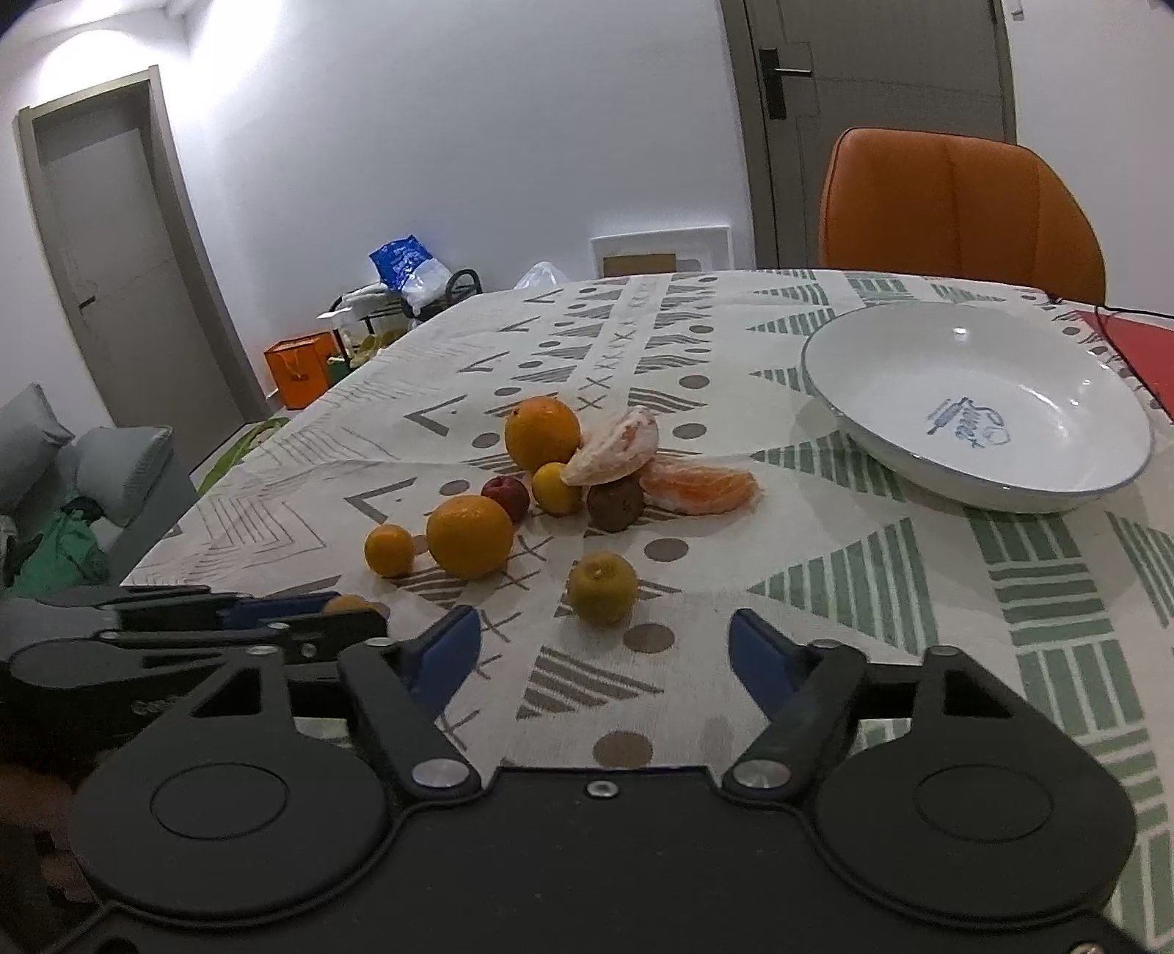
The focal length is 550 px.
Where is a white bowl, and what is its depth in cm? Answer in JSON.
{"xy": [992, 412], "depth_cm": 25.9}
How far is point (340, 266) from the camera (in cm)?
201.6
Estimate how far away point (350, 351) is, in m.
2.047
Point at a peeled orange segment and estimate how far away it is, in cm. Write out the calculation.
Pixel: (687, 488)
Edge pixels: (640, 480), (753, 499)
Size in pixels = sqrt((753 - 640)^2 + (499 - 480)^2) = 115 px
True size: about 5.2 cm
Distance from the camera = focal length * true size / size in pixels = 550 * 5.2 / 115 = 24.9 cm
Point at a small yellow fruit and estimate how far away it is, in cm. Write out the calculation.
Pixel: (556, 498)
Edge pixels: (540, 467), (570, 514)
Size in pixels = sqrt((570 - 540)^2 + (514 - 467)^2) = 56 px
True size: about 2.7 cm
Distance from the camera = focal length * true size / size in pixels = 550 * 2.7 / 56 = 26.5 cm
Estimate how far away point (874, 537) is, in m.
0.212
